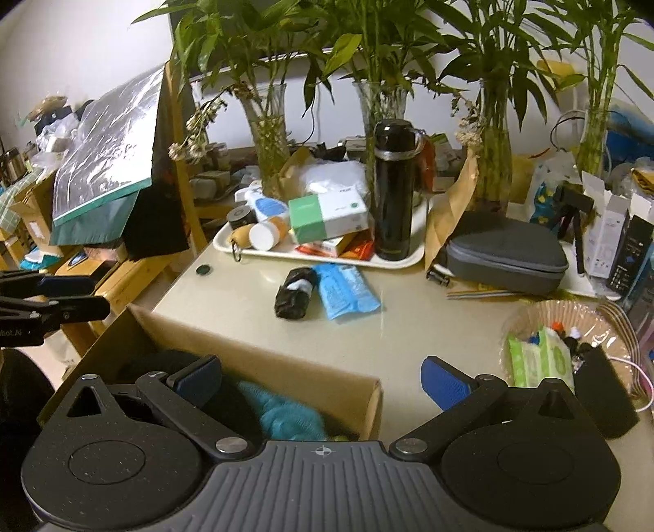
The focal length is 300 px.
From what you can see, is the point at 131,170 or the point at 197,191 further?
the point at 197,191

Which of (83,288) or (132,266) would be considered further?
(132,266)

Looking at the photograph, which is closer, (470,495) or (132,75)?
(470,495)

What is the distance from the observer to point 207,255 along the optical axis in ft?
2.065

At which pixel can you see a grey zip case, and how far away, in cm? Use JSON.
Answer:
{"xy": [507, 254], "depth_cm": 40.0}

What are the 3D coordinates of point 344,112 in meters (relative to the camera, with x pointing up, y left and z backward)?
(0.650, -0.079, -1.035)

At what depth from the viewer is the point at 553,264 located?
36.4 cm

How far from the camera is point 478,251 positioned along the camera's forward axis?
418 mm

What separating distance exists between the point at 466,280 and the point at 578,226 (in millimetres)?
278

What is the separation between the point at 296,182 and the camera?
648 mm

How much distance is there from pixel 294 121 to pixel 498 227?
967mm

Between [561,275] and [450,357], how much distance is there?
22.4cm

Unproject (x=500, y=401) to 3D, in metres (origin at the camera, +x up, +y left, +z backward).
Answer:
(-0.033, -0.051, -0.073)

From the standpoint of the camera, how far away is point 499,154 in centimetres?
49.6

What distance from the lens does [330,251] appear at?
557mm

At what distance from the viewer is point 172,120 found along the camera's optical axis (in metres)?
0.695

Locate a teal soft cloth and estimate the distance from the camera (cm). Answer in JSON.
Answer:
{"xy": [286, 413], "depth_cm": 20.6}

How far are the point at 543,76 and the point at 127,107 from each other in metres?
1.057

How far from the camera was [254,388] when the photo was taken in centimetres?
22.3
